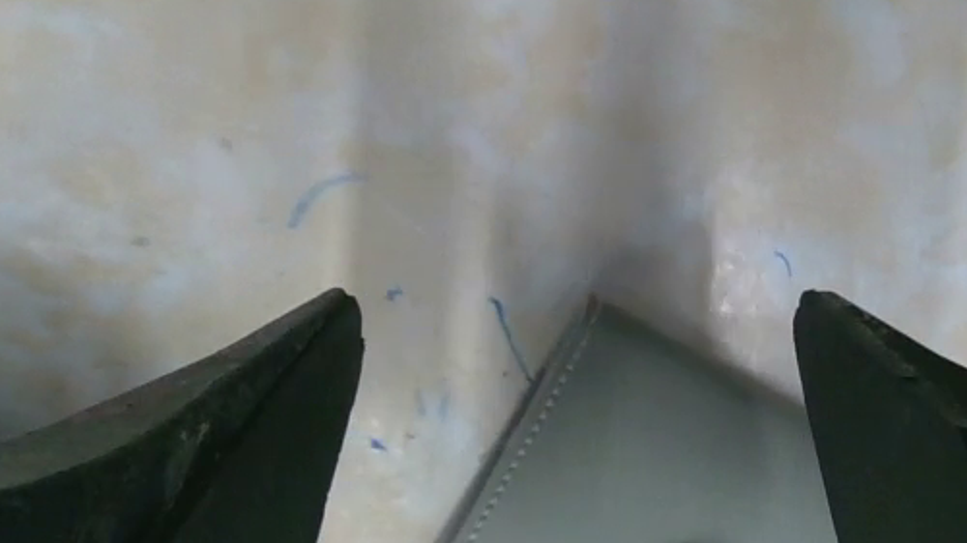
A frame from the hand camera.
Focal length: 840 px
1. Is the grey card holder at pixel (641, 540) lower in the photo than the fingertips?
yes
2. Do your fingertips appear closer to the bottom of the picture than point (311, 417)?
no
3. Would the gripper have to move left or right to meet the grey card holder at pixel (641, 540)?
right
